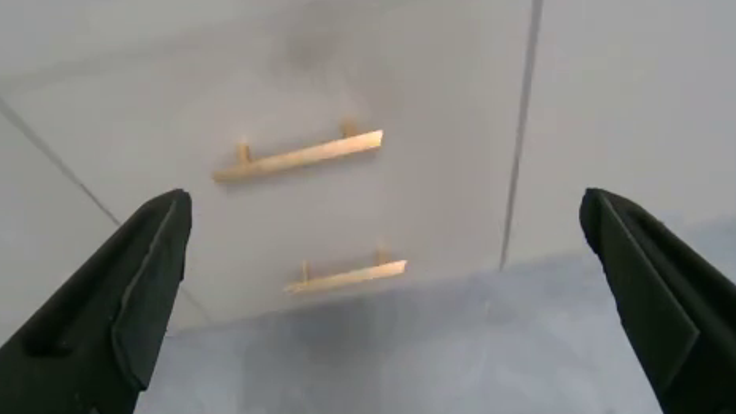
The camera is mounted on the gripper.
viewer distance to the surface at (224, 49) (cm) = 38.7
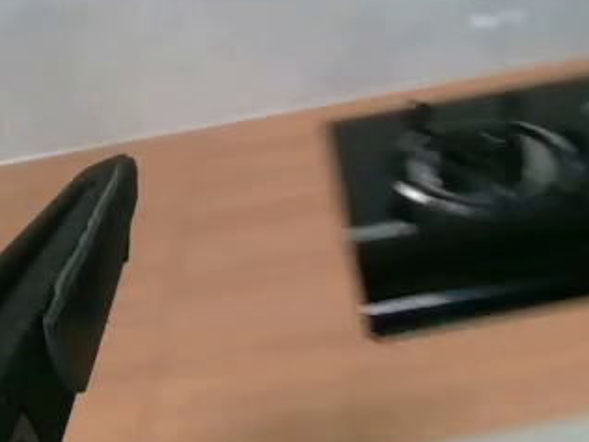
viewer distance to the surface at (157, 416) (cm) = 52.2
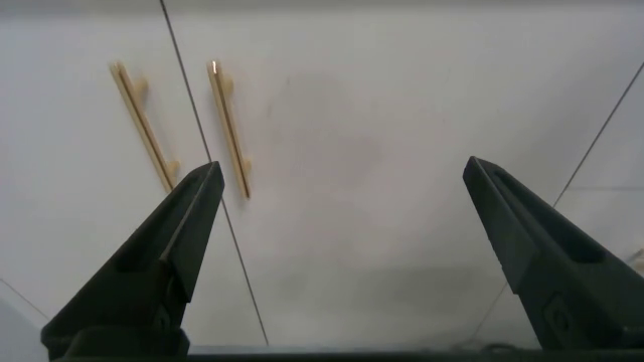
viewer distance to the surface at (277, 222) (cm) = 40.9
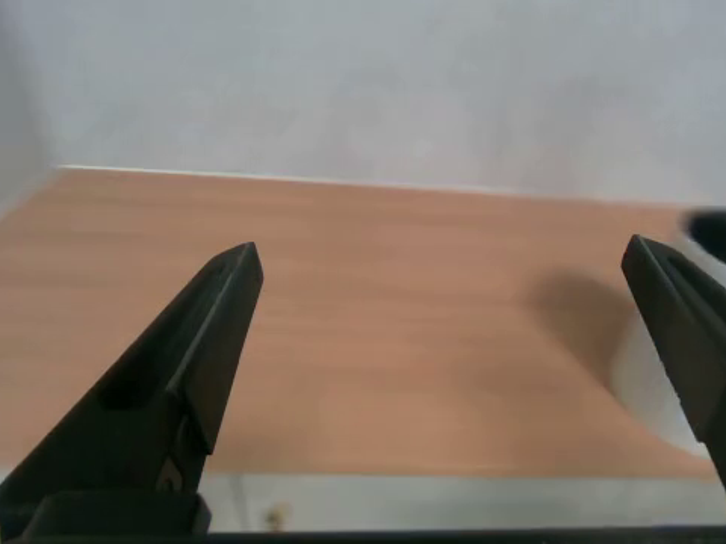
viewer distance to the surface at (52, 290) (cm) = 61.7
